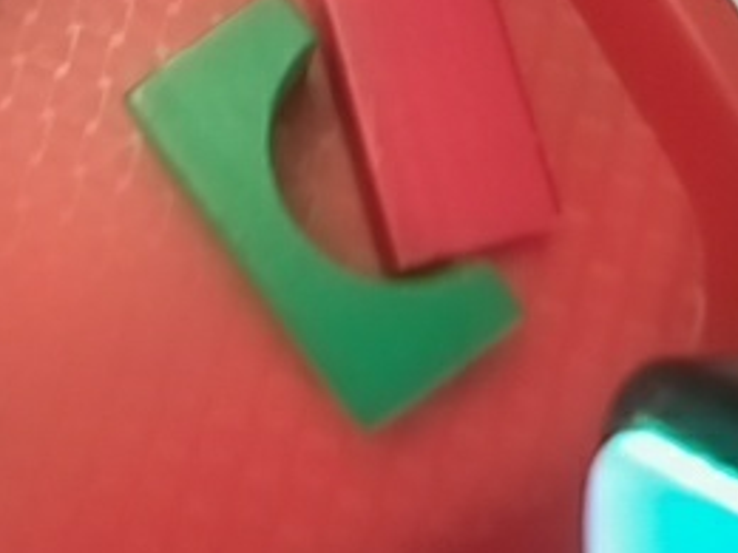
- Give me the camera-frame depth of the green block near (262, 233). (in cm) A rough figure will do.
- It's about 13 centimetres away.
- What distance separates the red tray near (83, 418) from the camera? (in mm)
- Roughly 161 millimetres.
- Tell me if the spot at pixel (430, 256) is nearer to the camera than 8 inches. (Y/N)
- Y
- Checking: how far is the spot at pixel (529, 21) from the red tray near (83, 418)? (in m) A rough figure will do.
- I get 0.11 metres.
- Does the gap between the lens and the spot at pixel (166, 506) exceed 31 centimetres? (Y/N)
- N
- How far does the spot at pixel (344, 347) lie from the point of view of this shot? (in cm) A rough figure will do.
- Roughly 14 centimetres from the viewpoint.
